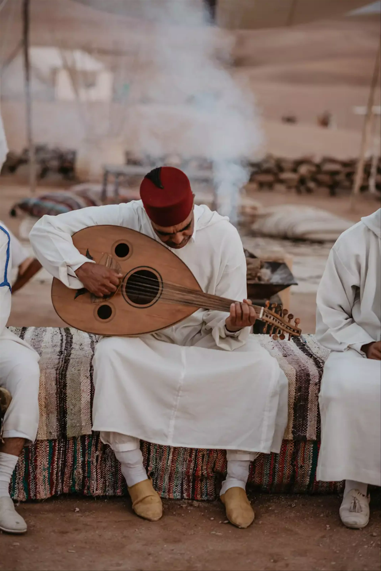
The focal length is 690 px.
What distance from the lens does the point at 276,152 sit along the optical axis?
7.84 metres

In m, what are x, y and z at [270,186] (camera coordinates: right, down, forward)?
(0.91, -1.13, 7.84)

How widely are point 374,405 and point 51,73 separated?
5837 mm

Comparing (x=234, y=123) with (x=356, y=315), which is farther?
(x=234, y=123)

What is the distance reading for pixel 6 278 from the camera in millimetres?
3387

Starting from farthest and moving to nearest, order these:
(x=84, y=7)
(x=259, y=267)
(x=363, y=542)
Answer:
1. (x=84, y=7)
2. (x=259, y=267)
3. (x=363, y=542)

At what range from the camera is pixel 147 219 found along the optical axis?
11.9 ft

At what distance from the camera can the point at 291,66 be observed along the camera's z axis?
7.62m

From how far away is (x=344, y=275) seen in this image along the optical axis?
11.1 ft

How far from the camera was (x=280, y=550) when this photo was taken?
2938 mm

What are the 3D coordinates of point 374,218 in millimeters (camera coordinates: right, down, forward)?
(911, -332, 3391)

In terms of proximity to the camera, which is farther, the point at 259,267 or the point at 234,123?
the point at 234,123

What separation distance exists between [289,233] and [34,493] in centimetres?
530

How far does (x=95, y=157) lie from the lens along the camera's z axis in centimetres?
773

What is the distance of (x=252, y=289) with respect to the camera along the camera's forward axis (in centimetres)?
453

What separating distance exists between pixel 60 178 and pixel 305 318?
3177 millimetres

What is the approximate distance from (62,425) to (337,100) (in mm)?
5698

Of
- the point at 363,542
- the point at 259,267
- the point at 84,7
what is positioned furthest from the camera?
the point at 84,7

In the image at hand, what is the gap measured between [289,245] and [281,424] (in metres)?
4.86

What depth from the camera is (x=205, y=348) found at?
3.37m

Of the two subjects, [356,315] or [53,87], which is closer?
[356,315]

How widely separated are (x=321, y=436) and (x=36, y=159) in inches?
218

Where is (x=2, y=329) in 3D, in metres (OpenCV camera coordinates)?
(-0.91, 0.22, 3.35)
